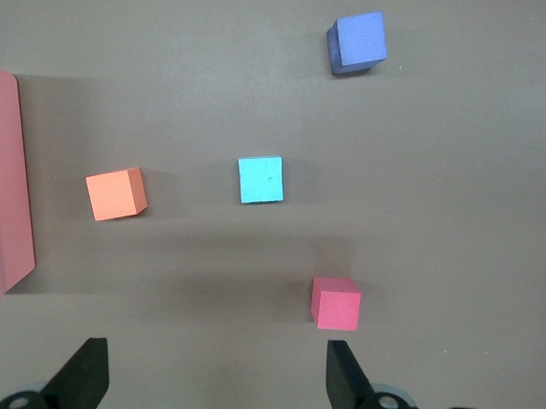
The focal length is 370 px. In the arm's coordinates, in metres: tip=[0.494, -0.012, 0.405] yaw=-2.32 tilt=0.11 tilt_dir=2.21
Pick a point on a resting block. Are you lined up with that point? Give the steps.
Resting block: pixel (355, 38)
Where the gripper would land: (240, 202)
Error right in the picture ≈ 0.151 m
Error up in the picture ≈ 0.209 m
Picture right, in the arm's axes = (cos(yaw), sin(yaw)) = (cos(-2.32), sin(-2.32)) = (-0.681, -0.732)
Picture up, in the arm's axes = (-sin(yaw), cos(yaw)) = (0.732, -0.681)
Move = error right × picture right + error up × picture up = 0.151 × (-0.681, -0.732) + 0.209 × (0.732, -0.681) = (0.050, -0.253) m
Target = tip + move = (0.494, -0.012) + (0.050, -0.253) = (0.544, -0.265) m
Length of the move = √(0.050² + (-0.253)²) = 0.258 m
Lined up (within 0.02 m)? 0.258 ≥ 0.02, so no
